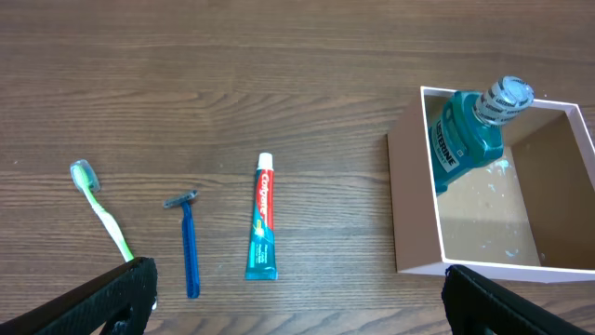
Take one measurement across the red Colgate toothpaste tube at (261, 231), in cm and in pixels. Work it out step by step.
True span ~ 14.3 cm
Opposite edges: (261, 154), (261, 279)
Span in the image = 279 - 154 = 125 px
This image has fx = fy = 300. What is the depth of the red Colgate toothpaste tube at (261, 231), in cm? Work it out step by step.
Depth = focal length * true span / span in the image = 300 * 14.3 / 125 = 34.3 cm
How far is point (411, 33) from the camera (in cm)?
50.4
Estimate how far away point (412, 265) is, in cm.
30.8
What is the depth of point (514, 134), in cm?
39.6
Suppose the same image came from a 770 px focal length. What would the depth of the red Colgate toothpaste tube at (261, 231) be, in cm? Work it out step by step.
Depth = focal length * true span / span in the image = 770 * 14.3 / 125 = 88.1 cm
